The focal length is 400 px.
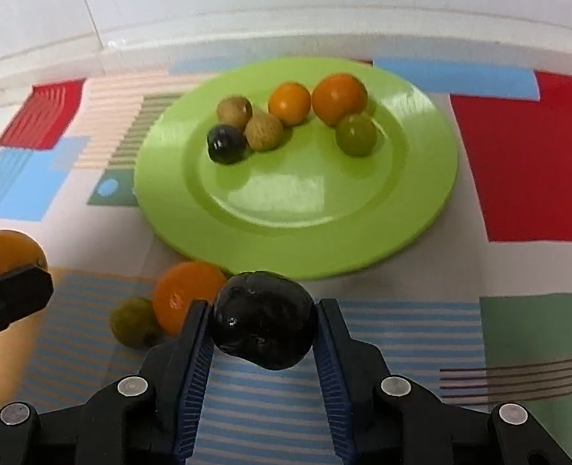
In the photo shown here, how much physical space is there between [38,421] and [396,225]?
0.194 m

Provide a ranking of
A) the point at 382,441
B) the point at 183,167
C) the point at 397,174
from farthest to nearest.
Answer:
the point at 183,167 > the point at 397,174 > the point at 382,441

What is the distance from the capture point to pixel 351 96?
0.263 m

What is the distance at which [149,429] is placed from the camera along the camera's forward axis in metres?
0.069

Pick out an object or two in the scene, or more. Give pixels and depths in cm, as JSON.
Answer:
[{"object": "green plate", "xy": [413, 204], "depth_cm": 22.5}, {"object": "small green fruit", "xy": [133, 322], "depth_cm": 18.9}]

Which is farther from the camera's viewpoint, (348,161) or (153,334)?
(348,161)

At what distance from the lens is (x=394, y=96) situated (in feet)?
0.946

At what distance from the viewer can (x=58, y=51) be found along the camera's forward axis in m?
0.363

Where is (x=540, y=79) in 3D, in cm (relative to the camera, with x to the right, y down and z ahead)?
(23.9, -13.6, 29.8)

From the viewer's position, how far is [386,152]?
0.266 meters

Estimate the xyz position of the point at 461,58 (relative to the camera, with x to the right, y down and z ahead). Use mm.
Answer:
(161, -153, 313)

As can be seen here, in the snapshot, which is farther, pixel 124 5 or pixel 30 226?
pixel 124 5

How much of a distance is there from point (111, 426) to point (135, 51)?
0.377 meters

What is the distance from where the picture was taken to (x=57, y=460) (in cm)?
6.2

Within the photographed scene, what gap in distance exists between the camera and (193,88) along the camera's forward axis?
34.1 centimetres

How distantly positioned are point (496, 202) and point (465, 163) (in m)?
0.039

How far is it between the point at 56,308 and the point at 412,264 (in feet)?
0.716

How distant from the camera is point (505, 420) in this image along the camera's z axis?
0.066 metres
